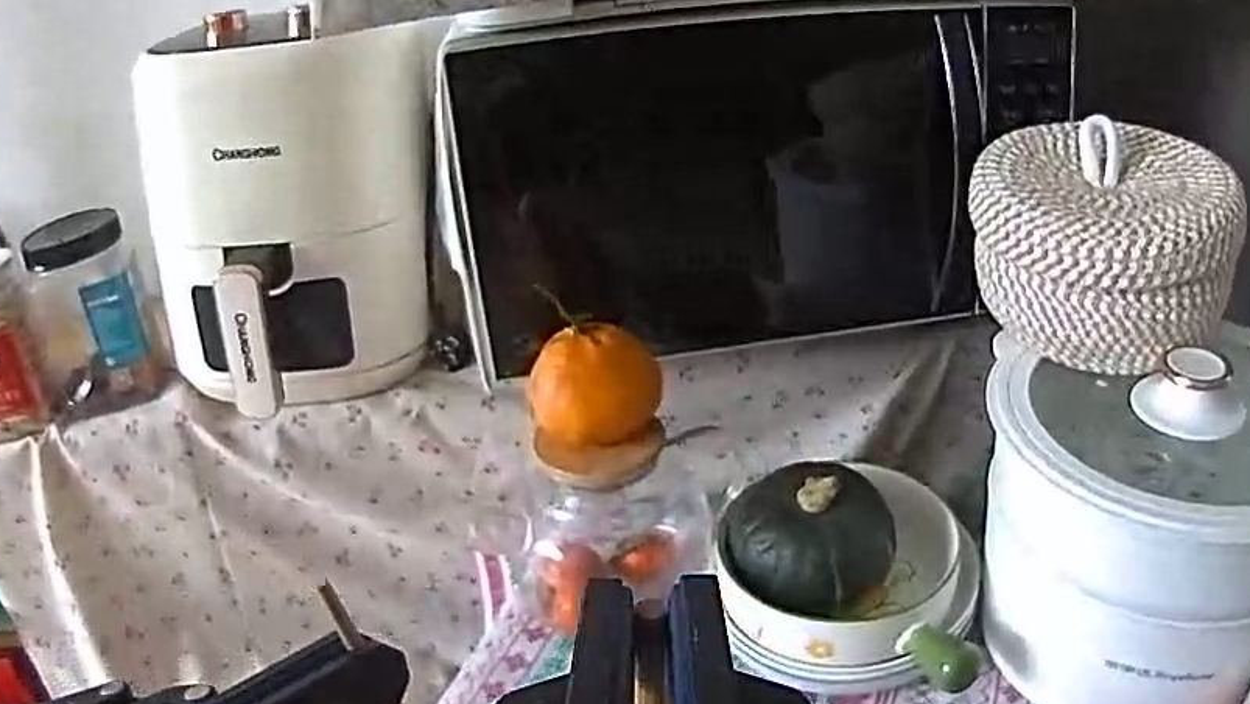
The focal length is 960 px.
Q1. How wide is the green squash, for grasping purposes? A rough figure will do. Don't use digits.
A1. Ten centimetres.

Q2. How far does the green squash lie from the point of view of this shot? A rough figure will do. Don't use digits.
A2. Fifty-four centimetres.

